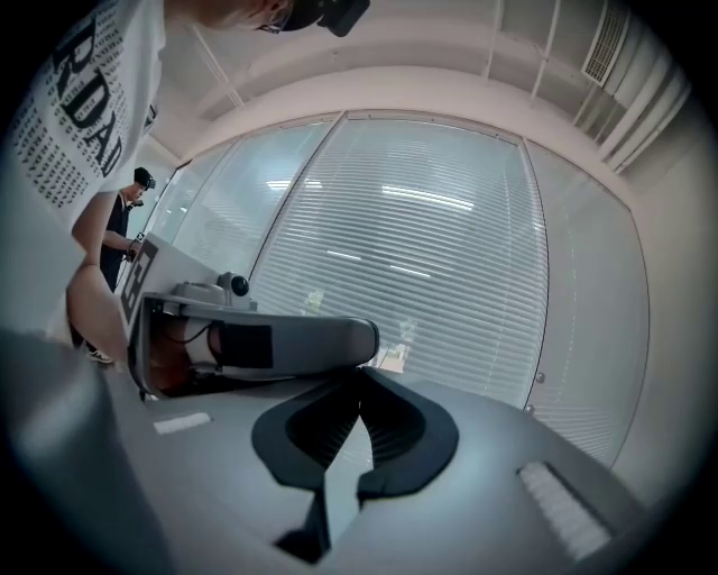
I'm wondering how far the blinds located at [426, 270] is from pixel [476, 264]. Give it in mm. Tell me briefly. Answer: ~159 mm
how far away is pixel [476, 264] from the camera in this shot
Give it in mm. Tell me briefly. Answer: The camera is 457 mm from pixel [476, 264].
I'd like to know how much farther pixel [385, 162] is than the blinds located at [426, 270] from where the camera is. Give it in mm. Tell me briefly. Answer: Roughly 114 mm.
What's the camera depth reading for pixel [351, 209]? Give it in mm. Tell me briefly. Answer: Pixel [351, 209] sits about 570 mm away.
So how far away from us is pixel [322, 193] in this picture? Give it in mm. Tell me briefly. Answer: The depth is 614 mm.
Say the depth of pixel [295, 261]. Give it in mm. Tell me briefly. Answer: I'd estimate 570 mm.
